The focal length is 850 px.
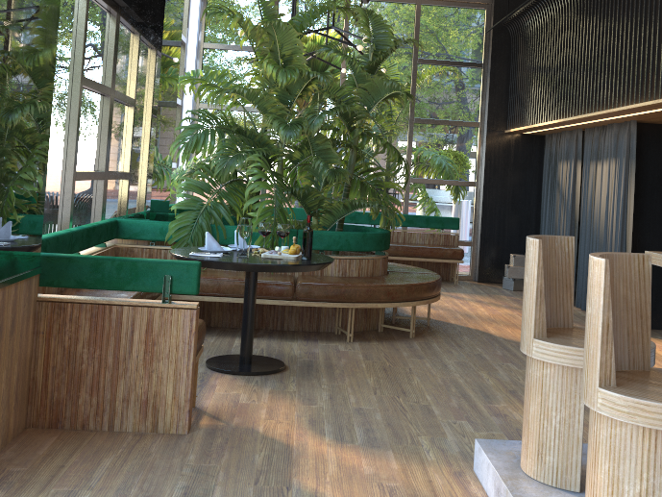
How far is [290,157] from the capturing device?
783 cm

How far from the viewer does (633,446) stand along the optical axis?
2.66m

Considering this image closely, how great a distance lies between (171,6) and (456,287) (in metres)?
5.21

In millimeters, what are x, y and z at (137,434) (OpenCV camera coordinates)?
(-940, 896, 4358)

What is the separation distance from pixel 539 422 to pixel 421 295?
3653 millimetres

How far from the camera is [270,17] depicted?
7.96 m

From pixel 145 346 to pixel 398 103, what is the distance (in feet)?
25.4

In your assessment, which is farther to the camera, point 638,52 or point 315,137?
point 315,137

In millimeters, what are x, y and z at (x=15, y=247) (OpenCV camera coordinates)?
(-1418, -10, 3928)

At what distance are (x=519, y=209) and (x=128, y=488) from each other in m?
8.59

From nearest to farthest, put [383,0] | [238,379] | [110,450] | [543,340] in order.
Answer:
[543,340] → [110,450] → [238,379] → [383,0]

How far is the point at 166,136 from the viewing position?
778 centimetres

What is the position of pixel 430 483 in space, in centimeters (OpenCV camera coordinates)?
(44, 102, 390)

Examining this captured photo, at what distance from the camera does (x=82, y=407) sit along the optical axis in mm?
4363

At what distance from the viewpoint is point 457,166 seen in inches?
455

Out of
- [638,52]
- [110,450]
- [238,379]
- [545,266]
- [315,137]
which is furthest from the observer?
[315,137]

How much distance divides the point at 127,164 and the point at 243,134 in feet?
3.78

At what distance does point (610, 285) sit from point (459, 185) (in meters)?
8.68

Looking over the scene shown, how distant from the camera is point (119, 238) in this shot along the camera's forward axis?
282 inches

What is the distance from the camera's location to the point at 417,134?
1151 cm

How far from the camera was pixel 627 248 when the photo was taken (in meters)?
8.15

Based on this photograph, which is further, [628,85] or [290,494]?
[628,85]

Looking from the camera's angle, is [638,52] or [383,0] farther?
[383,0]
